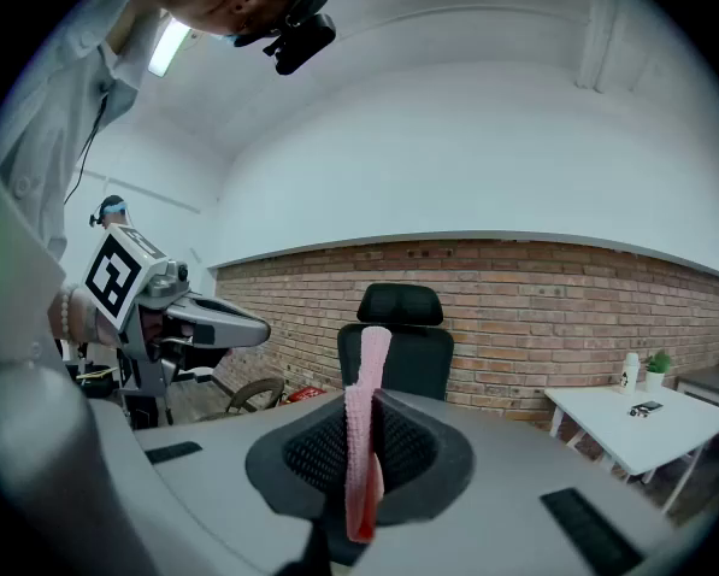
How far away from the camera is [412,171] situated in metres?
0.85

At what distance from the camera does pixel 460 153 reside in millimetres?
747

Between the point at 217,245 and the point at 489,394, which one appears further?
the point at 217,245

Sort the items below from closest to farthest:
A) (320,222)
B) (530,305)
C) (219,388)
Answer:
(530,305) → (320,222) → (219,388)

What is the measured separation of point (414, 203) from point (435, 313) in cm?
54.1

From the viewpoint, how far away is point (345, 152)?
42.47 inches

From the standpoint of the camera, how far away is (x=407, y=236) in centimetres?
86.1

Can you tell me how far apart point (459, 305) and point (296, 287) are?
105.5 centimetres

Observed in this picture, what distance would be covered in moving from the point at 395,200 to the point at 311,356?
106.5cm

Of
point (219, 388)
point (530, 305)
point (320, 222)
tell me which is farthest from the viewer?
point (219, 388)

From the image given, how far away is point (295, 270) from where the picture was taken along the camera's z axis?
4.289 feet

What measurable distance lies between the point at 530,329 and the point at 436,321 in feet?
1.56

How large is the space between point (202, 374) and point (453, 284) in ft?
9.10

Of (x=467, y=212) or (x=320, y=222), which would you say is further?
(x=320, y=222)

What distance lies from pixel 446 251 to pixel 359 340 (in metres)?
0.63

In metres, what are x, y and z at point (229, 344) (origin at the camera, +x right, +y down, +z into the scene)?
(-0.127, 0.053, 0.151)

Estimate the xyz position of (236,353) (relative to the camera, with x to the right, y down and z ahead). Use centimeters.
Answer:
(-122.9, 64.1, 154.8)

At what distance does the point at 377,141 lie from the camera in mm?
977

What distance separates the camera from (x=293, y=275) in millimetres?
1311

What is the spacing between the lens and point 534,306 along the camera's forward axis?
643 mm

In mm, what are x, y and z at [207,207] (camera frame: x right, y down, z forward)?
(-1971, -1058, 1875)

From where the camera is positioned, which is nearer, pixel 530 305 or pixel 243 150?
pixel 530 305

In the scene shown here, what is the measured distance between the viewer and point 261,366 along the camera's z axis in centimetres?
134.8
